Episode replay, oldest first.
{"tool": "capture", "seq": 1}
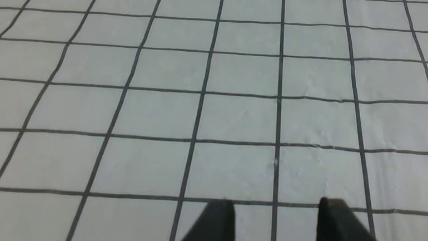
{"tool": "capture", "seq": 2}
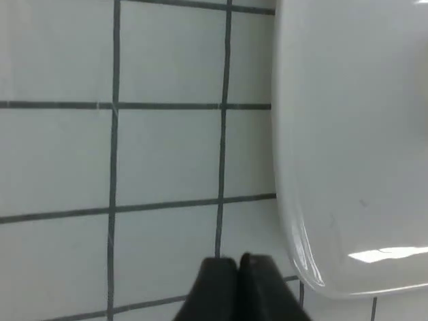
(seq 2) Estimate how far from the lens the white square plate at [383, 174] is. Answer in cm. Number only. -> 32.7
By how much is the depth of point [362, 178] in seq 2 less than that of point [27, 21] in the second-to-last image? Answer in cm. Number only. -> 4.8
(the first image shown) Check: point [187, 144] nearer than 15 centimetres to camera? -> nope
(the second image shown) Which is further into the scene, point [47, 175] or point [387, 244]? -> point [387, 244]
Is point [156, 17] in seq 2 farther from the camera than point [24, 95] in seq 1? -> nope
